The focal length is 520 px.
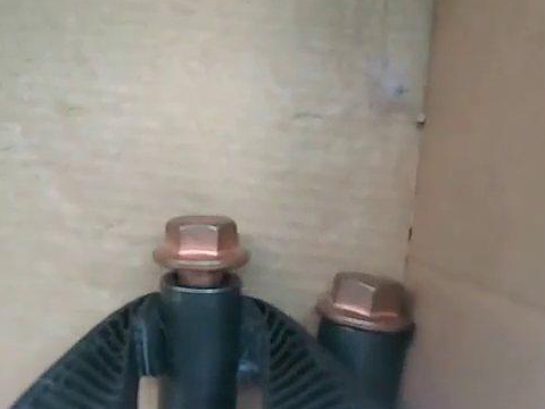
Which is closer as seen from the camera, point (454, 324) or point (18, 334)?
point (454, 324)

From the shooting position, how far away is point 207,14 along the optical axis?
13.8 centimetres

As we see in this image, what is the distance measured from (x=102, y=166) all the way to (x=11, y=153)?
0.026 metres

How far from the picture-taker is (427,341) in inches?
4.62

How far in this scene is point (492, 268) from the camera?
0.298 feet

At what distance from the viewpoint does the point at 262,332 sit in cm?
11.1

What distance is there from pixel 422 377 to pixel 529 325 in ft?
0.152

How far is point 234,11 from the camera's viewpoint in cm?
13.7

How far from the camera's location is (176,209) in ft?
0.459

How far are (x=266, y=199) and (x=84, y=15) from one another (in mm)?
71

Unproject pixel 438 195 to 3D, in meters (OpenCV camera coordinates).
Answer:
(0.037, -0.002, 0.119)

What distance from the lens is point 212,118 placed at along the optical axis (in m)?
0.139

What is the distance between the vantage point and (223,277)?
11.6 cm

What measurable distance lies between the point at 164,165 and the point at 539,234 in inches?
3.68

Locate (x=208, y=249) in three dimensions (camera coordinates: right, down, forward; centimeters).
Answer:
(-1.4, 1.0, 11.0)

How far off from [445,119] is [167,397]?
0.292 feet

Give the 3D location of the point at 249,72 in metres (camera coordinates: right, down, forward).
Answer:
(-0.006, -0.035, 0.138)

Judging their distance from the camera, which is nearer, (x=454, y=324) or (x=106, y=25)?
(x=454, y=324)

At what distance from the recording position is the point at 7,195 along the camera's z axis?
141 mm

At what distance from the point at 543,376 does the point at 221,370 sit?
0.213 ft

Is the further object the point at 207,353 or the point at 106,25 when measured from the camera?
the point at 106,25
